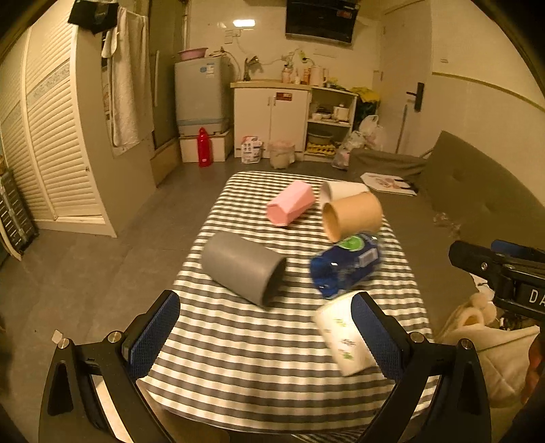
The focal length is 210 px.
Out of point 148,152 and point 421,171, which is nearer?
point 421,171

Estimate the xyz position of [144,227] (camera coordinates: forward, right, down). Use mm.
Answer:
(1164, -752, -39)

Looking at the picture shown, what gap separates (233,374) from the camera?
190mm

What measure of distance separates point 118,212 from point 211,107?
1239 millimetres

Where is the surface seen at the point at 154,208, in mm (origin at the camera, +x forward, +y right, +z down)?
(1321, -774, -172)

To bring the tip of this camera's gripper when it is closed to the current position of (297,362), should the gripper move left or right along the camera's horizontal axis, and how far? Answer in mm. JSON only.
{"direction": "right", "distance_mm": 38}

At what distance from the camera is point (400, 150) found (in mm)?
1432

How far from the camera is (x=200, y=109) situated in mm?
1638

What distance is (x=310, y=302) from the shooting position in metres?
0.272

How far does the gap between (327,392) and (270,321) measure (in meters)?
0.115

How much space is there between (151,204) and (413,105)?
219.8cm

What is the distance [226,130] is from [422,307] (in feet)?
6.934

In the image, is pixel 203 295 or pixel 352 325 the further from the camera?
pixel 203 295

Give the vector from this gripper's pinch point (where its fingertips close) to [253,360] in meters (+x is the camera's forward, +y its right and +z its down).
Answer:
(0.076, -0.012, 0.108)

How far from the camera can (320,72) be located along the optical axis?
1556 millimetres

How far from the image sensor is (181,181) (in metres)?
1.640

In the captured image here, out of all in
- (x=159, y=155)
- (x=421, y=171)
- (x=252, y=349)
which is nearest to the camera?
(x=252, y=349)

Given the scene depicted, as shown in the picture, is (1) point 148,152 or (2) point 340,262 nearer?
(2) point 340,262

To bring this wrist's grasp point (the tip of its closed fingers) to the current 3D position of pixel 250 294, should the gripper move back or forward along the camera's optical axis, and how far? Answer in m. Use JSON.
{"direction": "forward", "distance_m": 0.106}

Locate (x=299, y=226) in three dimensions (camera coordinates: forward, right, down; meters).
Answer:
(0.401, 0.067, -0.013)

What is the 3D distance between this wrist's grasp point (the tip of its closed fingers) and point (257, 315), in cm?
14.3

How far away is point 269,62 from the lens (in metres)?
1.695

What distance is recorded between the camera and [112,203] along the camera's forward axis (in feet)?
3.305

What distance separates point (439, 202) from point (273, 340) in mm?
1182

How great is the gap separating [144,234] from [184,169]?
97.2 cm

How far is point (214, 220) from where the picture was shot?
0.404 m

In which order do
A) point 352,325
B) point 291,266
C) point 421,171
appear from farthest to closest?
point 421,171 → point 291,266 → point 352,325
